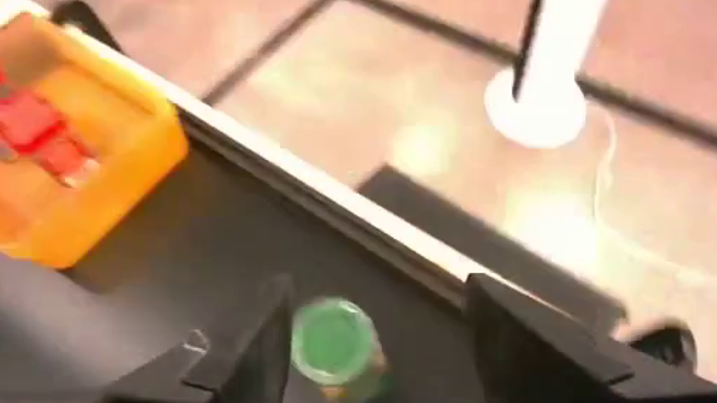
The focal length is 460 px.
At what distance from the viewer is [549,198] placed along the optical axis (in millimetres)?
1306

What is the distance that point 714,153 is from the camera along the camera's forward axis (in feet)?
4.373

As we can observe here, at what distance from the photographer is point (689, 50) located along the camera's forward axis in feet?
5.195

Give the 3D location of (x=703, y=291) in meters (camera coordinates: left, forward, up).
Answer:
(-0.850, 1.144, -0.223)

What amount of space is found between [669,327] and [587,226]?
1.036 m

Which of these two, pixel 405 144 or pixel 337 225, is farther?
pixel 405 144

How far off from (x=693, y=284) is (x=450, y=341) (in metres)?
1.123

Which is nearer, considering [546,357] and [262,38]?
[546,357]

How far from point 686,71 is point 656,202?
1.855 ft

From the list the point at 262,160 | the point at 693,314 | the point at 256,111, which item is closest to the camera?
the point at 262,160

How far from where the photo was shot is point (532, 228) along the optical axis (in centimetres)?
126.5

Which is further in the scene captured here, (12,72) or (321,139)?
(321,139)

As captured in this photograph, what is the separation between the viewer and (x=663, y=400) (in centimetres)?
5.3

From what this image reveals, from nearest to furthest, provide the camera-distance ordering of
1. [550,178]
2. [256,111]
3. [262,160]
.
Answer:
[262,160]
[550,178]
[256,111]

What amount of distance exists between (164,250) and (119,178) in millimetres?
73

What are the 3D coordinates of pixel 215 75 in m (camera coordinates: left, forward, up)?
(0.524, 1.684, 0.460)

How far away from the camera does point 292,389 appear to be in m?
0.333

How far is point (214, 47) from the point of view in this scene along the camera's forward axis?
5.810ft

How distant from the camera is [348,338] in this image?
23.9 cm

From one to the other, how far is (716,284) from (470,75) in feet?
2.959

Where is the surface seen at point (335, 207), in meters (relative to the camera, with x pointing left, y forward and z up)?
(0.019, 0.387, -0.005)

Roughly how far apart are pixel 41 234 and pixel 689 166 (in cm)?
153.1

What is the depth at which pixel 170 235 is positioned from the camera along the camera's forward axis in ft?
1.333
